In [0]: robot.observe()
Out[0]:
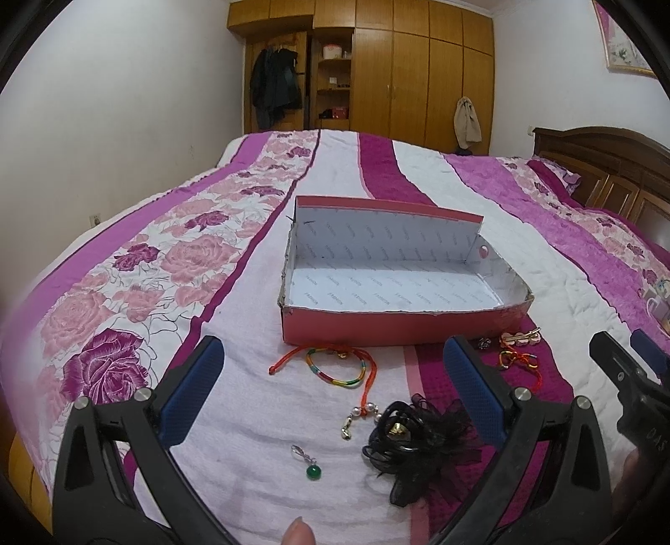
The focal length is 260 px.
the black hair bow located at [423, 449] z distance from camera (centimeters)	11.8
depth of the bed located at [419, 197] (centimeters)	65.6
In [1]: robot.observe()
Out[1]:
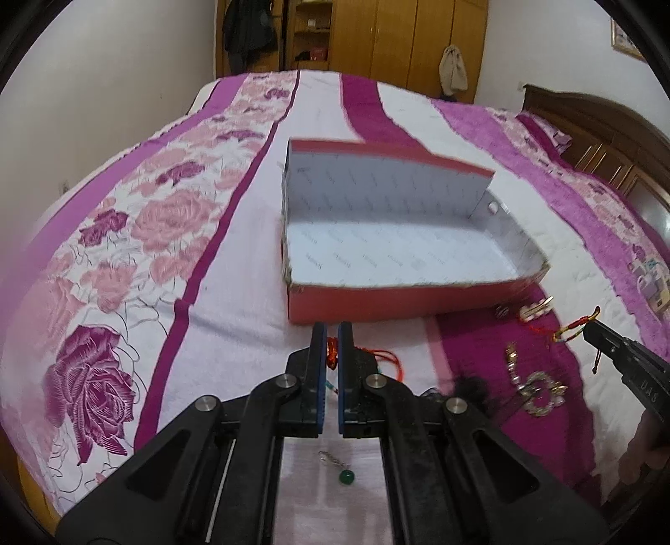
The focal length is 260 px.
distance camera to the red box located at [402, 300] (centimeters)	17.3
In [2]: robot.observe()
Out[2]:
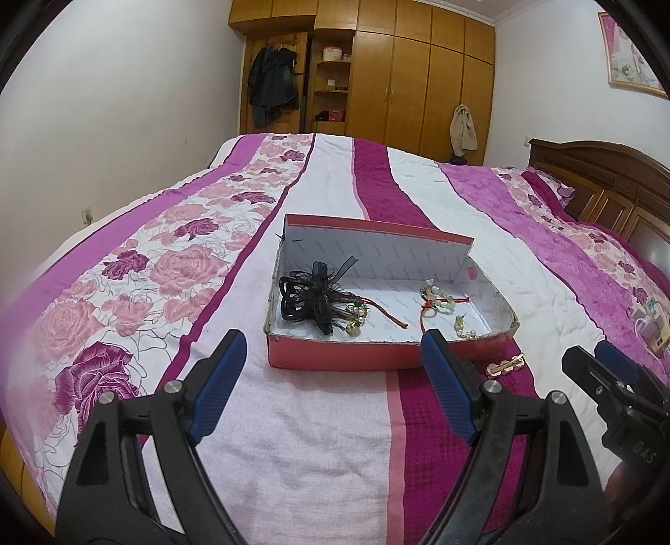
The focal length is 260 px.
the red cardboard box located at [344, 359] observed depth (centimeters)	20.7
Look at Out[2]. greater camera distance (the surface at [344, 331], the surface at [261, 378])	surface at [344, 331]
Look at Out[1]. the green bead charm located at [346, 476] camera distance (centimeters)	11.3
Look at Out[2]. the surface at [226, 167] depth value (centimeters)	93.5
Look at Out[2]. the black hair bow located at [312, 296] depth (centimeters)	25.5
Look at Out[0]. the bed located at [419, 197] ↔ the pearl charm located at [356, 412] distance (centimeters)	61.6
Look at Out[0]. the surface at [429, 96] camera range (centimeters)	204.0
